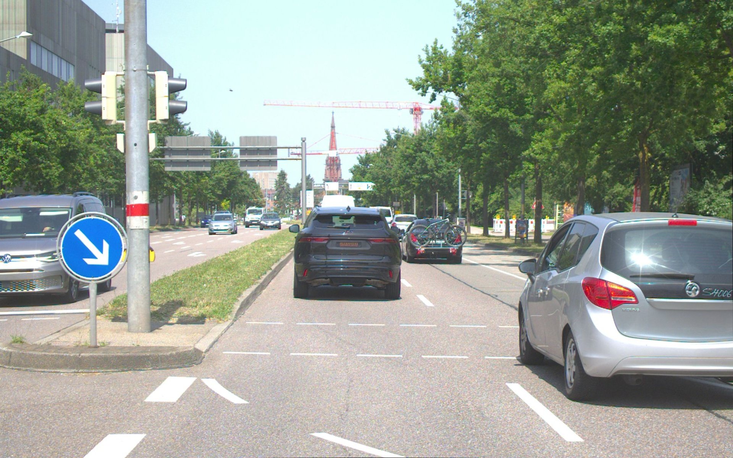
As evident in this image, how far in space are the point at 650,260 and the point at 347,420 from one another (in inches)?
103

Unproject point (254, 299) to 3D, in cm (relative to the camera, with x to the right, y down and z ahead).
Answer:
(-170, 115, 2036)

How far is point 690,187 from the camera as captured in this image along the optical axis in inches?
2353

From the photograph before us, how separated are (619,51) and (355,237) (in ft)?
36.4

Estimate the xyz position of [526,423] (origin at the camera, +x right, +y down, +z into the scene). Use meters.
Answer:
(1.20, 1.47, 9.71)

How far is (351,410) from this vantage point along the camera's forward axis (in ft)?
32.9

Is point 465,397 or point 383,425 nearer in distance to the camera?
point 383,425

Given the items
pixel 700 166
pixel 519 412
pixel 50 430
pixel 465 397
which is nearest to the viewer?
pixel 50 430

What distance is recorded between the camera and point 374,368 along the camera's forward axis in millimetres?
12772

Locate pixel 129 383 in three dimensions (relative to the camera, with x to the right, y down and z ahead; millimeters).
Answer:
(-2033, 1374, 11348)

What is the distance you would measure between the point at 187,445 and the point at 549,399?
3717 millimetres

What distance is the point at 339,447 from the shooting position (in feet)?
27.6

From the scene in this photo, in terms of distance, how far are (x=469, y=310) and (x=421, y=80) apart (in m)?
40.2

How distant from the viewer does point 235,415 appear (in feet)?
31.5

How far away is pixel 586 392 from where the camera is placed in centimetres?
1032

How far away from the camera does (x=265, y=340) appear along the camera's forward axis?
15364 millimetres

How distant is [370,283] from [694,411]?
40.3 feet

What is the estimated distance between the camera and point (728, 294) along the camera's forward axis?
986 centimetres

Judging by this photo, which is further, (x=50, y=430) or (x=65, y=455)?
(x=50, y=430)

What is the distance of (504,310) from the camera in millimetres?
20807

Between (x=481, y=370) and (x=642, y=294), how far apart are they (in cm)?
327

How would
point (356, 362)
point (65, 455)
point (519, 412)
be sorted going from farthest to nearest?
1. point (356, 362)
2. point (519, 412)
3. point (65, 455)

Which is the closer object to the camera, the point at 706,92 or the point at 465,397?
the point at 465,397
